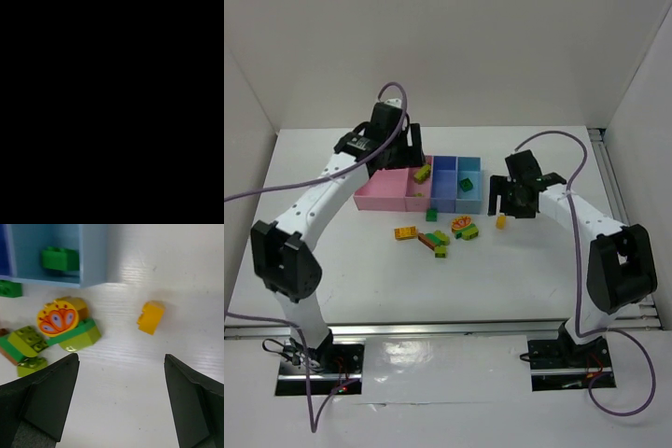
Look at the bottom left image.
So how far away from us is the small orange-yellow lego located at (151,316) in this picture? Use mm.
about 202 mm
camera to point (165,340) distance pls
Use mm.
about 237 mm
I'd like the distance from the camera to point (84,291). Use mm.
about 248 mm
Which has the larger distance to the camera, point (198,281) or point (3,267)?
point (3,267)
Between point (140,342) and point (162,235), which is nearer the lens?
point (162,235)
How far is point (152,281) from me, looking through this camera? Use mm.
about 218 mm
